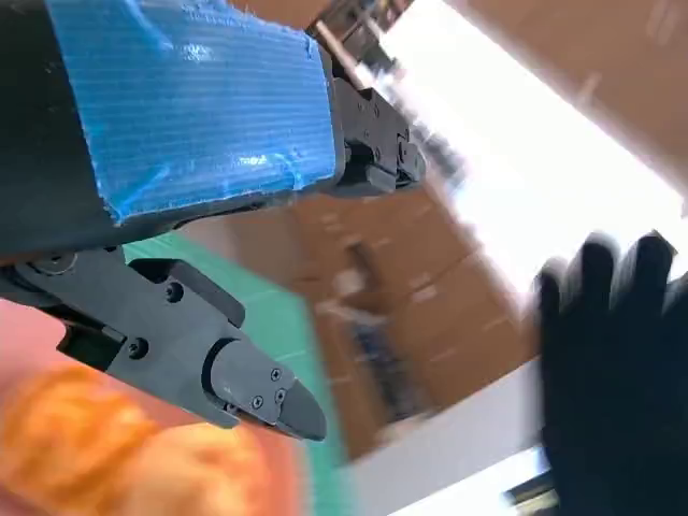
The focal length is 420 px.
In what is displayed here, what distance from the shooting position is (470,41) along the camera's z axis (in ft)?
7.60

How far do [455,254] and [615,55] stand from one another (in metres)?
1.06

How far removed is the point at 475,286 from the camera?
1.79 meters

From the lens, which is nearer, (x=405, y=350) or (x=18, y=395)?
(x=18, y=395)

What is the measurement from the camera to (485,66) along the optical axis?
221.2 centimetres

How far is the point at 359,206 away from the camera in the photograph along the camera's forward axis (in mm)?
2291

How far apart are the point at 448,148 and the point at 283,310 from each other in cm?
187.1

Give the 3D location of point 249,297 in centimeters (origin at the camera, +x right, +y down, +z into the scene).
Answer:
(-11.4, 4.5, 51.8)

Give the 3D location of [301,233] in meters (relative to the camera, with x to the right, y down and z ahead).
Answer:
(-0.237, -0.156, 2.440)

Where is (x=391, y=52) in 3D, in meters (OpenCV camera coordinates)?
(0.313, -1.329, 2.671)

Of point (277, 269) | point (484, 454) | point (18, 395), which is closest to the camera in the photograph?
point (18, 395)

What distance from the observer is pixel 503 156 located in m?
2.00

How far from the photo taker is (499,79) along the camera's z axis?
2.14 meters

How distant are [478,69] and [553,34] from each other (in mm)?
375

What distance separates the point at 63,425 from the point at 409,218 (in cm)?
196.2

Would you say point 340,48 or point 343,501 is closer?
point 343,501

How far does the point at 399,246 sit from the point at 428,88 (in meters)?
0.99

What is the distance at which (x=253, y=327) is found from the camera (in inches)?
19.06

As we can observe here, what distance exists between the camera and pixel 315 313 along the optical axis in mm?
1793

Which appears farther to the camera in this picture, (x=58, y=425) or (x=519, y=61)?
(x=519, y=61)

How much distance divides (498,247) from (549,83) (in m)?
0.80

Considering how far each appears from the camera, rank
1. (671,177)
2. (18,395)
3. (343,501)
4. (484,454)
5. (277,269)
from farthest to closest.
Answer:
(277,269)
(671,177)
(484,454)
(343,501)
(18,395)

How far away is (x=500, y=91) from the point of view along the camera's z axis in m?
2.11
